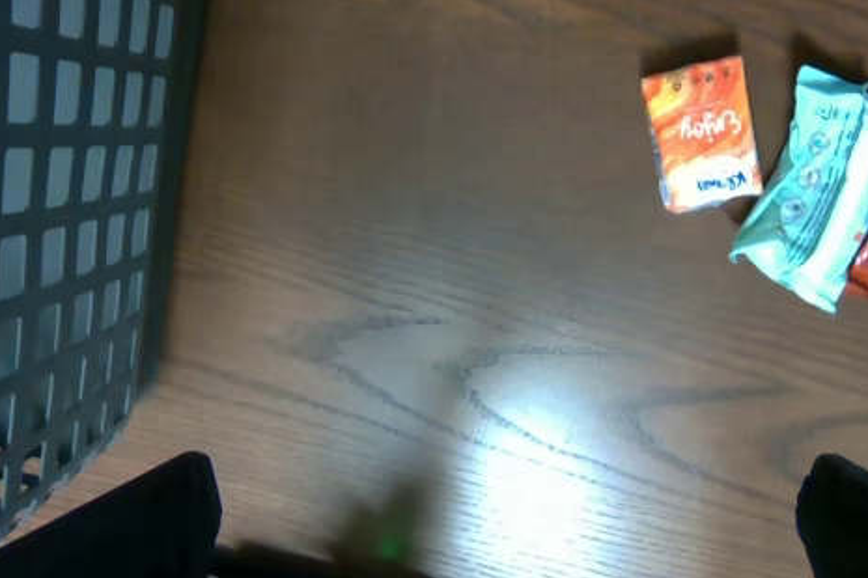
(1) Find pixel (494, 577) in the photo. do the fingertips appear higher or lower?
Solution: higher
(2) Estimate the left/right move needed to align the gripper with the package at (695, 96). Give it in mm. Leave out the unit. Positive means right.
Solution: 98
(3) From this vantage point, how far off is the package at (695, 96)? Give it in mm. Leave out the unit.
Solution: 313
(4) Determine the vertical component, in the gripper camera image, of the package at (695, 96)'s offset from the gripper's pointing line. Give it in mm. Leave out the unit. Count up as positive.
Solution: 17
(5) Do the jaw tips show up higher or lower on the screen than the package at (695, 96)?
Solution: lower
